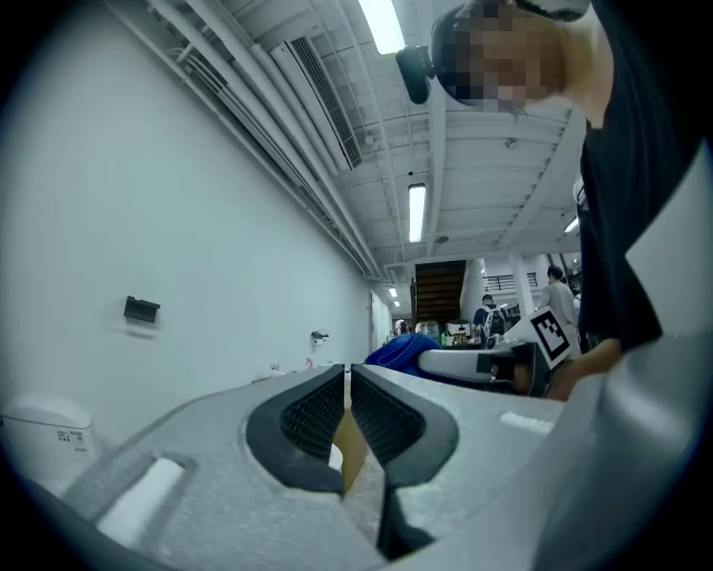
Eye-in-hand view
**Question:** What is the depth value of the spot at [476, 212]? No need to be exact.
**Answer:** About 7 feet.

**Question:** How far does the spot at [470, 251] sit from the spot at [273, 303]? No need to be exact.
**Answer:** About 13 feet.

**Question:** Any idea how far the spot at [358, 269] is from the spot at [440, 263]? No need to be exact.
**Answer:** About 7 feet.

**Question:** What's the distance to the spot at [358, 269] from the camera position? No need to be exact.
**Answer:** About 13 feet.

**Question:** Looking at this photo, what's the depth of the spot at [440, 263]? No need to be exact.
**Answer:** About 12 feet.

